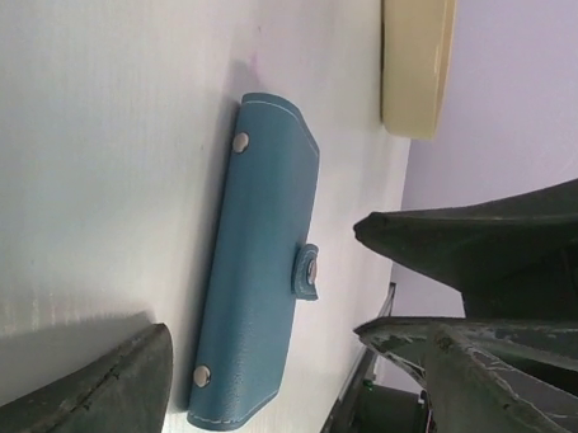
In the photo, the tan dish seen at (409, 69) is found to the right of the gripper.
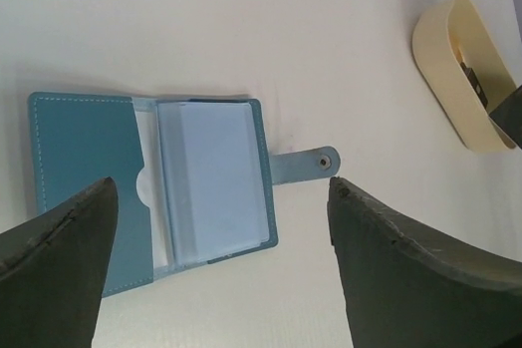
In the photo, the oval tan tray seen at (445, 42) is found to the right of the gripper.
